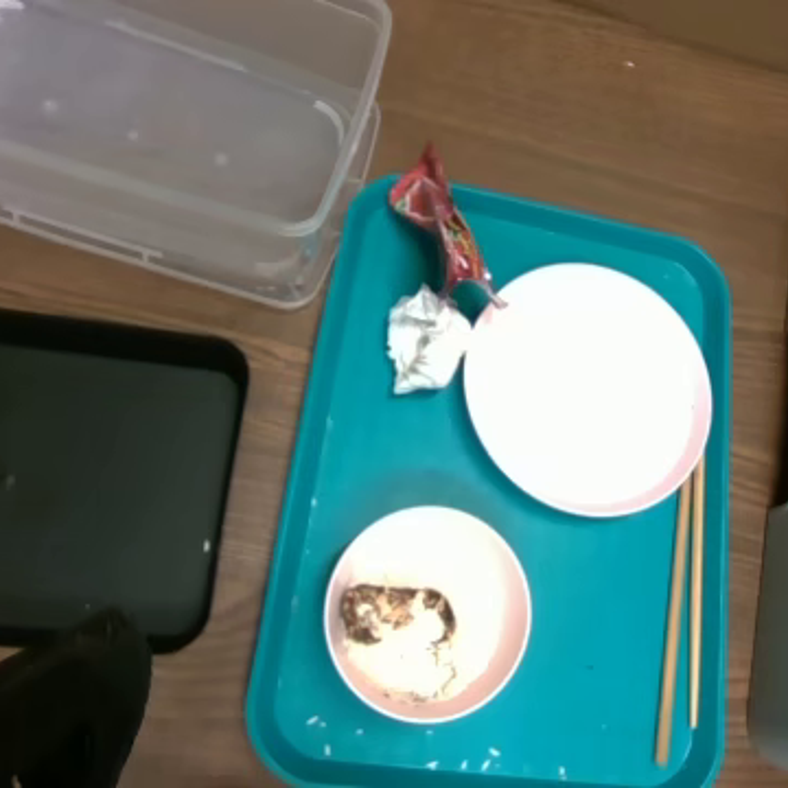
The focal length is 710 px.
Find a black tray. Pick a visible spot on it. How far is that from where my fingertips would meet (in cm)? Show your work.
Where the fingertips would meet: pixel (483, 648), depth ≈ 9.5 cm
Black tray: pixel (14, 436), depth ≈ 42.8 cm
Forward = object depth − fingertip depth = 42.8 − 9.5 = 33.3 cm
Right of the fingertips ≈ -28.8 cm
Down from the fingertips ≈ -0.9 cm
Straight-line distance = √(forward² + right² + down²) = √(33.3² + (-28.8)² + (-0.9)²) = 44.0 cm
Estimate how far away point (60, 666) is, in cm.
7.6
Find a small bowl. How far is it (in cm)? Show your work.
Position in the image: (432, 548)
Opposite edges: (427, 506), (427, 723)
Span in pixels = 723 − 506 = 217 px
Actual span ≈ 12.7 cm
Depth = focal length × actual span / span in pixels = 710 × 12.7 / 217 = 41.6 cm
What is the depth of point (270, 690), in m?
0.418
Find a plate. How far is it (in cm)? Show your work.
Position in the image: (587, 386)
Opposite edges: (587, 263), (587, 515)
Span in pixels = 515 − 263 = 252 px
Actual span ≈ 18.6 cm
Depth = focal length × actual span / span in pixels = 710 × 18.6 / 252 = 52.4 cm
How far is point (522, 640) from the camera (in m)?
0.427
